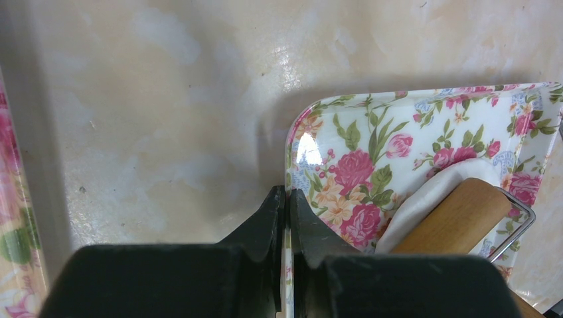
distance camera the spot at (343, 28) about 5.4 inches
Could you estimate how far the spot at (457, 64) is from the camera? about 6.8 inches
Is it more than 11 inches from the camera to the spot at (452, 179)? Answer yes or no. no
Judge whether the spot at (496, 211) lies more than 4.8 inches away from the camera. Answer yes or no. yes
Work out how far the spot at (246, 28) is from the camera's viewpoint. about 4.8 inches
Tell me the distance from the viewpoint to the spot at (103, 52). about 4.1 inches
